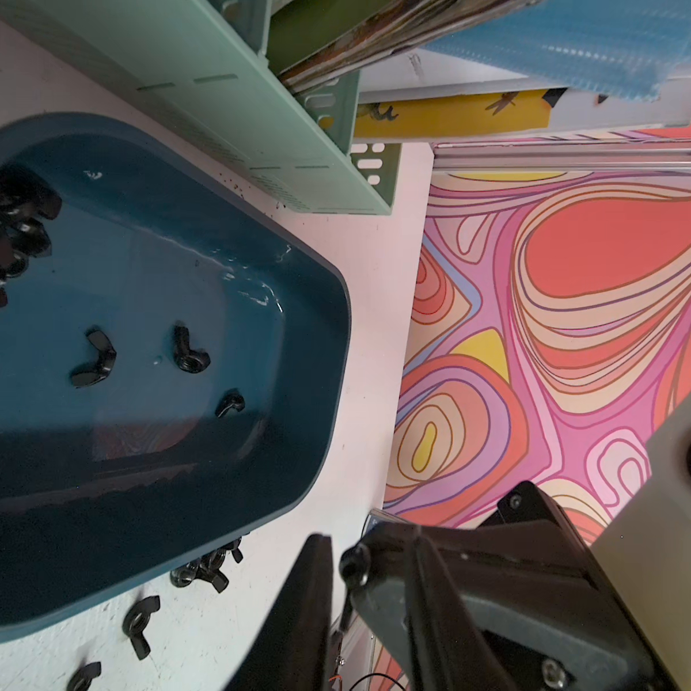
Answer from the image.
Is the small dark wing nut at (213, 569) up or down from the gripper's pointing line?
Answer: Down.
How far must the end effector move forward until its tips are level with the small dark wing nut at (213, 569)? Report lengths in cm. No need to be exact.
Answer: 12 cm.
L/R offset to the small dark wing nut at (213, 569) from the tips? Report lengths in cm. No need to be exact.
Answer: Left: 12 cm.
